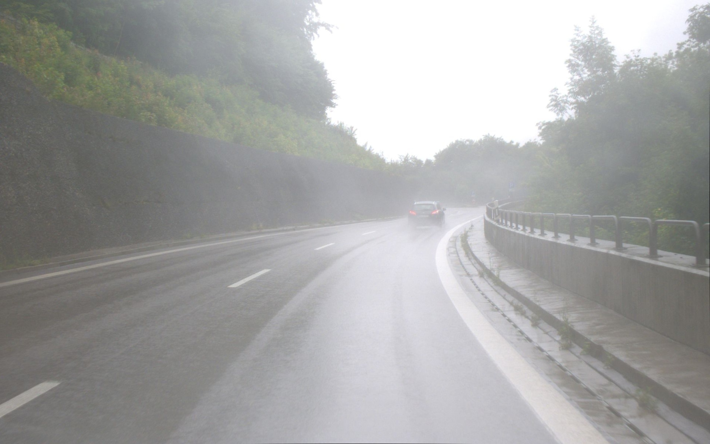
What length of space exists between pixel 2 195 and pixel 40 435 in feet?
68.0

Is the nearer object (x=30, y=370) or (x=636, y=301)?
(x=30, y=370)

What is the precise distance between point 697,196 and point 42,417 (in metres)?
22.4

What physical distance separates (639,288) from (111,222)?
2465cm

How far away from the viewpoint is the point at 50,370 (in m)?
11.3

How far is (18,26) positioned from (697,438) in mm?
47747

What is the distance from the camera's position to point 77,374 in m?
11.0

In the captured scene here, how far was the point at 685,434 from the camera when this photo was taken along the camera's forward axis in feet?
27.6

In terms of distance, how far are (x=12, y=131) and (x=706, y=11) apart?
1617cm

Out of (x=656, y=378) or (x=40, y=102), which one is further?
(x=40, y=102)

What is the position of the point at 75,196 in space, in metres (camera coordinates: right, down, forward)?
(-7.42, -0.55, 33.92)

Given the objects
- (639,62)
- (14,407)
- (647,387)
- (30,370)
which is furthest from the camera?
(639,62)

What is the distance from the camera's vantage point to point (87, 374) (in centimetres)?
1099

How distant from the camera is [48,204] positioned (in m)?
31.0

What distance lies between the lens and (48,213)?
30842 mm

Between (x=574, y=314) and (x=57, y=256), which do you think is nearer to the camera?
(x=574, y=314)

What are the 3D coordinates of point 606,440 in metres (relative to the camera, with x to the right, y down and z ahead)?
(1.65, 1.43, 8.22)

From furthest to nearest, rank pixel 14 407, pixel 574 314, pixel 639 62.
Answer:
pixel 639 62 → pixel 574 314 → pixel 14 407

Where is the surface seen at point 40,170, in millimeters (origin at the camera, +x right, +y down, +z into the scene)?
(-7744, -1160, 31418)

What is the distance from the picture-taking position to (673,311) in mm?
12469

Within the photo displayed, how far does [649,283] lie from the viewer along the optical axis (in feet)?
44.7

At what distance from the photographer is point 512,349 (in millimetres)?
13232

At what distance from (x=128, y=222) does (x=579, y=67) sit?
22.6 metres
